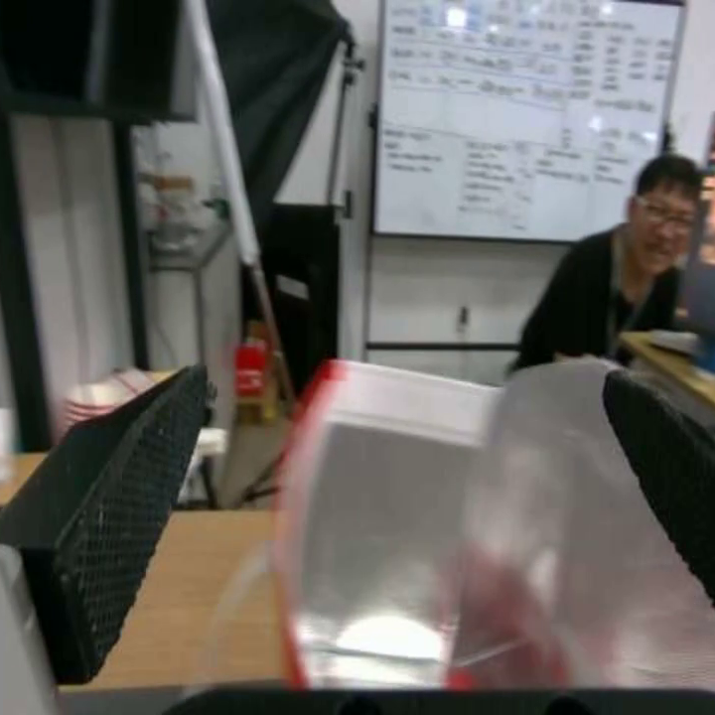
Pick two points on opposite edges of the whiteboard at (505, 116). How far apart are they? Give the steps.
True span ≈ 143.8 cm
Endpoints: (380, 111), (664, 123)
Apparent span = √((664 - 380)² + (123 - 111)²) = 284 px
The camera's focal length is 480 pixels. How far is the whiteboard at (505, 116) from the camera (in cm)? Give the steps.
Distance = focal length · true span / apparent span = 480 · 143.8 / 284 = 243.0 cm
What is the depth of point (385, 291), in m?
2.70
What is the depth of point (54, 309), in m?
0.91
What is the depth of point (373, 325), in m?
2.75
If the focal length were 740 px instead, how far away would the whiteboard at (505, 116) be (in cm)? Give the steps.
Distance = focal length · true span / apparent span = 740 · 143.8 / 284 = 374.7 cm
